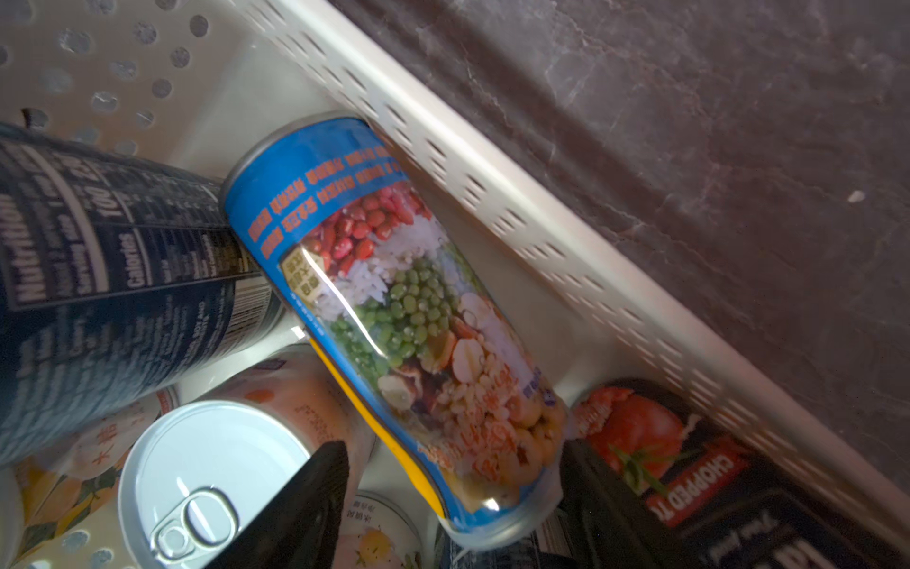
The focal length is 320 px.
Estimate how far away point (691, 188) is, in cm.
15.8
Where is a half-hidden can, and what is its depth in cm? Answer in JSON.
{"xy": [415, 340], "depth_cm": 10.0}
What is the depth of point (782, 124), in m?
0.15
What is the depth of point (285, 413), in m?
0.11
